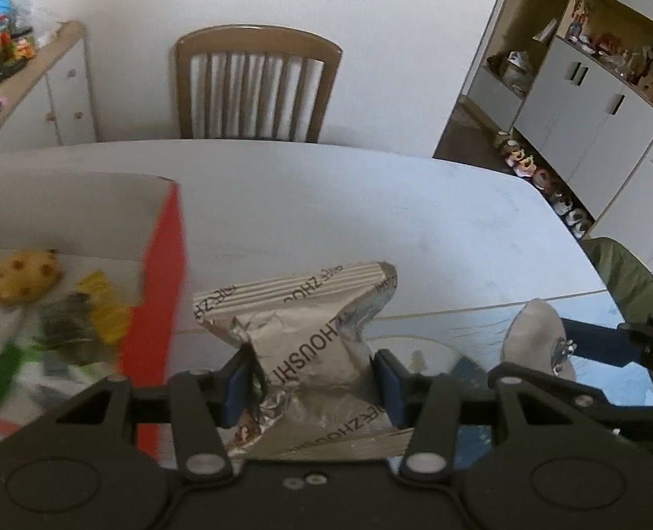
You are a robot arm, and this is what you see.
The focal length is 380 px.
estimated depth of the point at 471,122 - 2591 millimeters.
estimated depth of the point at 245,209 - 430 millimeters.
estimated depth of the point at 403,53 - 1075 millimeters.
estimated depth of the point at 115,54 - 847 millimeters.
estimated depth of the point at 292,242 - 413 millimeters.
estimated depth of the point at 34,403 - 231 millimeters.
